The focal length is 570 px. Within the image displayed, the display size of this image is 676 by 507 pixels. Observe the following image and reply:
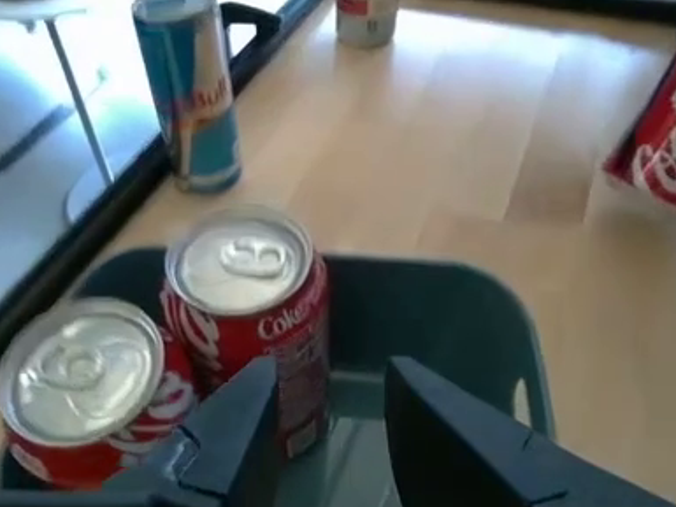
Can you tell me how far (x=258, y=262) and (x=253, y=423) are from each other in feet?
0.440

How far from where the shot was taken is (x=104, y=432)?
15.9cm

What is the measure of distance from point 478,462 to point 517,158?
0.405 m

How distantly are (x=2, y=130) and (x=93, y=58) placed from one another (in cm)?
48.2

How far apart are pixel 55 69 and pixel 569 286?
2.306 metres

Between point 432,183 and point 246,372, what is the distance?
0.347 meters

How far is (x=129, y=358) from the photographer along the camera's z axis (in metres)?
0.177

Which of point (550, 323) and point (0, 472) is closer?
point (0, 472)

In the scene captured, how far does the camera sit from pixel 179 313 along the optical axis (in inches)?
7.72

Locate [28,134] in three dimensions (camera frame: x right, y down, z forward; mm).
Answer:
(-1078, -419, 1871)

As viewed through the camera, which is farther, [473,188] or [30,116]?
[30,116]

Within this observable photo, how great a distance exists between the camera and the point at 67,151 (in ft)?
5.913

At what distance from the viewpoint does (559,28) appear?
0.571 metres

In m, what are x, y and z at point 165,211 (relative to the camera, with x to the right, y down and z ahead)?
(-0.125, -0.031, 0.400)

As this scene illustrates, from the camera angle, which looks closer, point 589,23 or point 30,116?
point 589,23

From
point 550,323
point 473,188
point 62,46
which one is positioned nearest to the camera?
point 550,323

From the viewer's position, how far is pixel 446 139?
0.458 metres

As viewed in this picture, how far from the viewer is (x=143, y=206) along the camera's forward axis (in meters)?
0.402

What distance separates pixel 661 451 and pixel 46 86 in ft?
7.535

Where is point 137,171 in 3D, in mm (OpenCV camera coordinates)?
(-146, -60, 402)

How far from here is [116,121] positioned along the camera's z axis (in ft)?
6.179

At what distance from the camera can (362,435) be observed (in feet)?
0.951

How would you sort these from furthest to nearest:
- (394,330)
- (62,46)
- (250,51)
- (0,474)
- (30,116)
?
(30,116) → (62,46) → (250,51) → (394,330) → (0,474)
